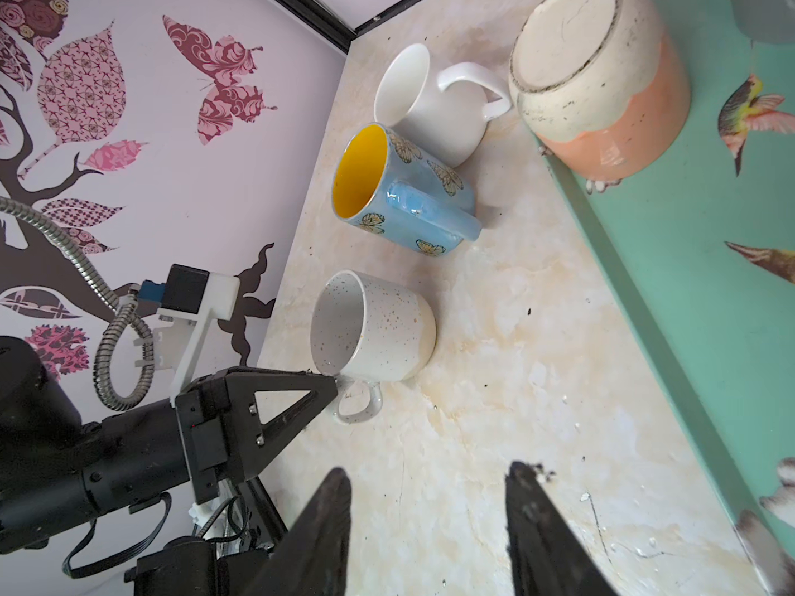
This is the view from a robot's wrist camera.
is the tray near column 791, row 372 right of your jaws? (Y/N)
Y
With the tray near column 791, row 372 as the goal, is the required motion of the blue butterfly mug to the left or to the right in the image?
right
If someone slid the blue butterfly mug over to the tray near column 791, row 372, would it travel up or down in the frame?
down
Would getting the tray near column 791, row 372 to the blue butterfly mug involve moving it closer to the camera or farther from the camera?
farther
